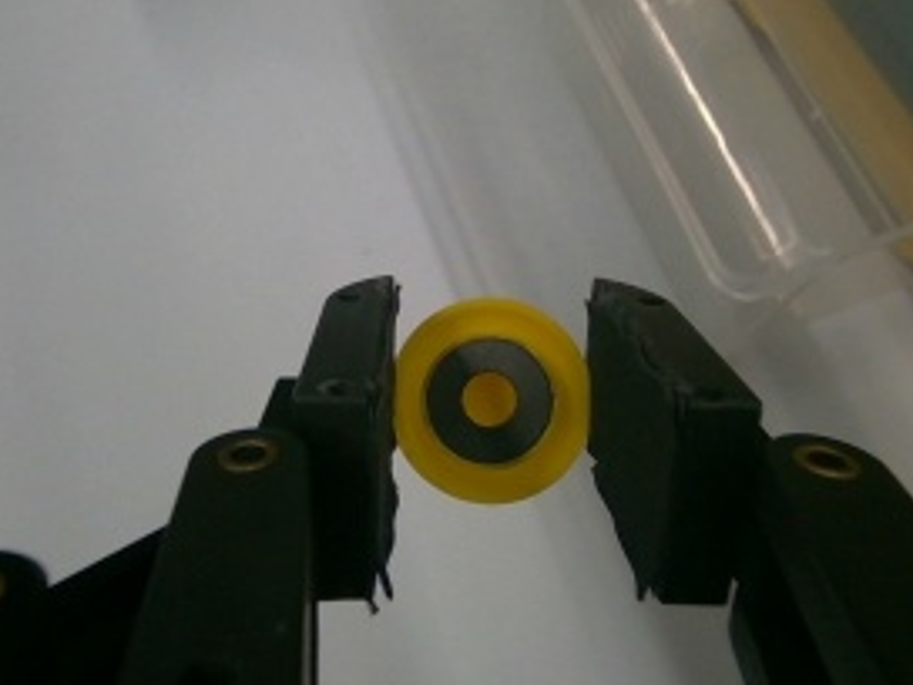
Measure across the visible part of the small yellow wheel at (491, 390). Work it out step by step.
Real span ≈ 2.4 cm
Edge pixels: (491, 300), (491, 501)
Apparent span = 501 - 300 = 201 px
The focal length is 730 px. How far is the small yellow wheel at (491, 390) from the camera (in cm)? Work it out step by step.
Distance from the camera = focal length · real span / apparent span = 730 · 2.4 / 201 = 8.7 cm
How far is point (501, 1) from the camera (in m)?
0.270
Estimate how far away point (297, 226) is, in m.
0.245
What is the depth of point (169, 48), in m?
0.274
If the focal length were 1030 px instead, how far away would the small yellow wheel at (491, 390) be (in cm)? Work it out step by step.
Distance from the camera = focal length · real span / apparent span = 1030 · 2.4 / 201 = 12.3 cm
